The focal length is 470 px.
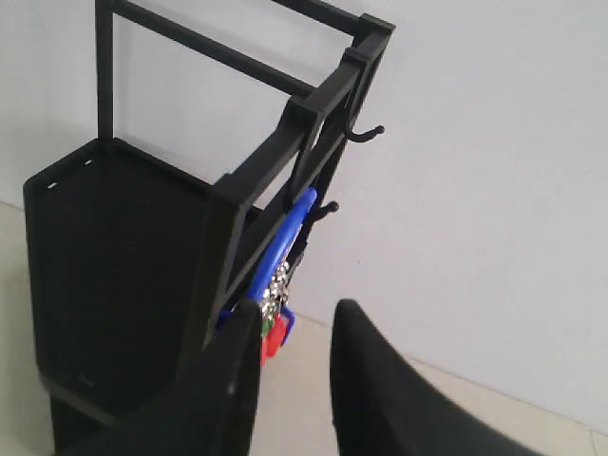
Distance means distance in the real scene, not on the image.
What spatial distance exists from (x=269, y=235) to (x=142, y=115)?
28.8 cm

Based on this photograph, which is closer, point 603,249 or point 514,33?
point 514,33

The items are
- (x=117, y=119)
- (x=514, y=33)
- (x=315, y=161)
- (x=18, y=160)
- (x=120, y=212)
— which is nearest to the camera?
(x=315, y=161)

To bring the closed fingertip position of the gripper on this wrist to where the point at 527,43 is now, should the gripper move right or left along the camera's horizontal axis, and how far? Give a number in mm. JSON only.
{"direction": "right", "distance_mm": 161}

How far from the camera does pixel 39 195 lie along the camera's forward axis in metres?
0.41

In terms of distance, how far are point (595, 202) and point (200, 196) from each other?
1.154ft

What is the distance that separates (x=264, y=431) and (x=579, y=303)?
0.34 meters

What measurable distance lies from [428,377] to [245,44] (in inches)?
17.45

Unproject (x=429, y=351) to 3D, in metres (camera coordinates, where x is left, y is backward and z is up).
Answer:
(-0.156, -0.577, -0.177)

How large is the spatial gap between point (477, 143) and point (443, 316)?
0.23 m

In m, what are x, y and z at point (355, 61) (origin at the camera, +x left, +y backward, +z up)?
(-0.030, -0.261, 0.081)

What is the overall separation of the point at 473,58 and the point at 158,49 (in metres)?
0.26

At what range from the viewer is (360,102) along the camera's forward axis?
34.6 centimetres

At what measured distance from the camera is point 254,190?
15.7 centimetres

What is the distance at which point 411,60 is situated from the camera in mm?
365

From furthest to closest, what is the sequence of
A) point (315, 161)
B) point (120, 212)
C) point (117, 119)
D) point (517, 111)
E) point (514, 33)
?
point (117, 119)
point (120, 212)
point (517, 111)
point (514, 33)
point (315, 161)

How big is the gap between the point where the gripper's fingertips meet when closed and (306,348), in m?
0.47

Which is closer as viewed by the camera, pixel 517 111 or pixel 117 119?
pixel 517 111

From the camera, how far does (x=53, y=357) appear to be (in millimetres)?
307

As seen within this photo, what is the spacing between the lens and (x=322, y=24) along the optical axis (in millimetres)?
364

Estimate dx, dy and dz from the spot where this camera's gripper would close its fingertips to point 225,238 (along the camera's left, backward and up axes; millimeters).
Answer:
(26, -38, 21)

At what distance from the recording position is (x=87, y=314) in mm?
337

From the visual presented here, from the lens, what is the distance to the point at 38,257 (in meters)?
0.36

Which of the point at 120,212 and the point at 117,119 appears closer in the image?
the point at 120,212

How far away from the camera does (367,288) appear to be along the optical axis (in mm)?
537

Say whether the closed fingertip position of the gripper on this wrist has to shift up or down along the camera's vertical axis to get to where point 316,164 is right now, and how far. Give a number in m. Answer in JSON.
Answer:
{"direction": "up", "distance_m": 0.058}

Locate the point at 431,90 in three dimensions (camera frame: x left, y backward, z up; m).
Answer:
(-0.103, -0.376, 0.094)
